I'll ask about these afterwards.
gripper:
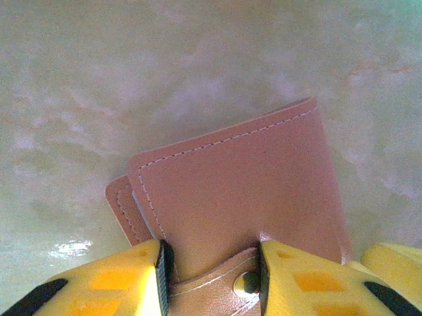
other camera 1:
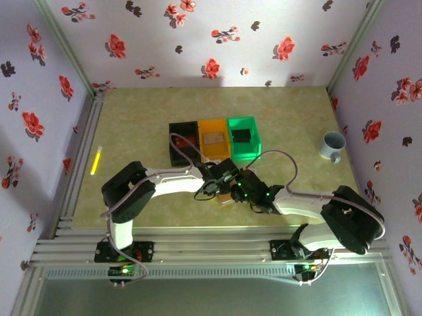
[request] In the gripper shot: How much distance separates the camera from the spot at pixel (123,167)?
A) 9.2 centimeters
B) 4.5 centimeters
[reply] A) 9.2 centimeters
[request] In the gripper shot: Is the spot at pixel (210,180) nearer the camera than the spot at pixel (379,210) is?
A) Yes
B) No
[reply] A) Yes
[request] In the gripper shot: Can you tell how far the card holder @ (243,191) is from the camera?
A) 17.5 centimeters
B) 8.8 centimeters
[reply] B) 8.8 centimeters
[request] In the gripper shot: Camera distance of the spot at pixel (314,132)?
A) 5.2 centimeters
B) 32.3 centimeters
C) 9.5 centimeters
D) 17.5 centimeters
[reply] C) 9.5 centimeters
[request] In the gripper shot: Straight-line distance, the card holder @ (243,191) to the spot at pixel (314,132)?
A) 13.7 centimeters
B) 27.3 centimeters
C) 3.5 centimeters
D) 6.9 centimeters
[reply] C) 3.5 centimeters
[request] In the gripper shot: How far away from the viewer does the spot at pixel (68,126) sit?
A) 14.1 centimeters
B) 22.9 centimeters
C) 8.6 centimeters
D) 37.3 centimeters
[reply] C) 8.6 centimeters
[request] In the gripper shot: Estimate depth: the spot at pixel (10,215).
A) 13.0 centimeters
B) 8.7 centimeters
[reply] B) 8.7 centimeters
